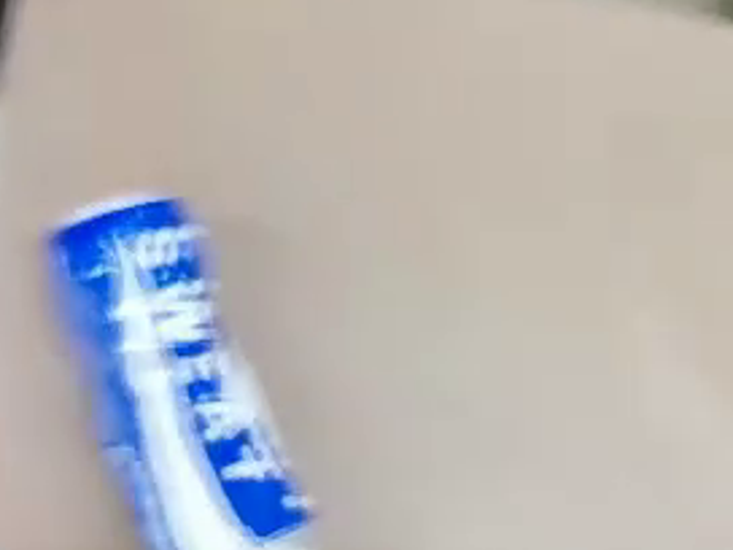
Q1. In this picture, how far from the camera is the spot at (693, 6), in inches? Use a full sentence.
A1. In camera coordinates, the spot at (693, 6) has a depth of 58.4 in.

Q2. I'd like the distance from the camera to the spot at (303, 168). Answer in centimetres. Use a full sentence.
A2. The camera is separated from the spot at (303, 168) by 38.9 cm.

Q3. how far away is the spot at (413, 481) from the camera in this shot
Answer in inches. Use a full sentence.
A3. The estimated depth of the spot at (413, 481) from the camera is 14.2 in.

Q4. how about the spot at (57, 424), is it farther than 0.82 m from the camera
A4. no

